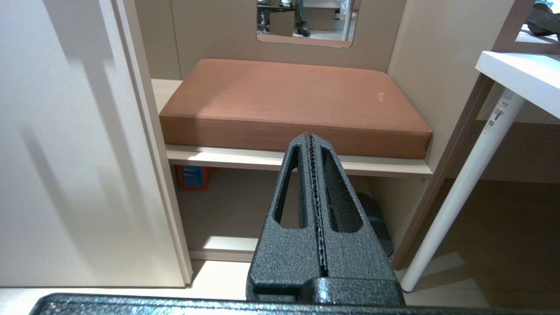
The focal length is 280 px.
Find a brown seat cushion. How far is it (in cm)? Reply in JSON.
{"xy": [243, 104], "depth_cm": 74.7}
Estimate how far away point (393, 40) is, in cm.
101.4
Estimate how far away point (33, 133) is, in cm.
53.9
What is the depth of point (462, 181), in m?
0.632
